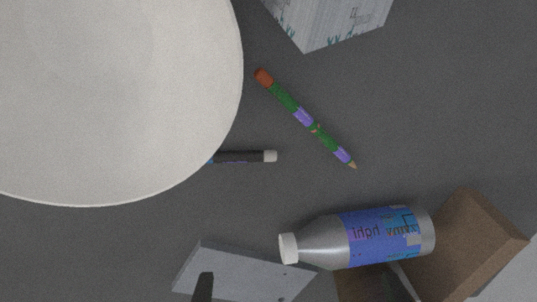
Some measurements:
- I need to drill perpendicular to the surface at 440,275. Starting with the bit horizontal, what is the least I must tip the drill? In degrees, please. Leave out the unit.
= 0
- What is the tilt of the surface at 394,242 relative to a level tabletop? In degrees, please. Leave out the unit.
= 31
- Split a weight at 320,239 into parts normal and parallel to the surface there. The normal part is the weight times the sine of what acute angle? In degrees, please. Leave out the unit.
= 25
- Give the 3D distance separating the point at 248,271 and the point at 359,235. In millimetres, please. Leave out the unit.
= 133
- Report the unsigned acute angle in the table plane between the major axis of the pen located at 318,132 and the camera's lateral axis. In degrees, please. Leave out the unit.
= 48
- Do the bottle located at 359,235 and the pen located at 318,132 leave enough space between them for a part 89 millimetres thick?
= no
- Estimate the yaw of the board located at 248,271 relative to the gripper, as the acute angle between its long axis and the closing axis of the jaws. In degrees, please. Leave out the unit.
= 30
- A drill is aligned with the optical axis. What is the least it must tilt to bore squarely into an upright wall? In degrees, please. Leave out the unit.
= 54
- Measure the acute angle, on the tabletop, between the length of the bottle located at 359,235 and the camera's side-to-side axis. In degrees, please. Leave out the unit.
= 0
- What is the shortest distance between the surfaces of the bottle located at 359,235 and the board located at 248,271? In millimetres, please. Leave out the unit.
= 30
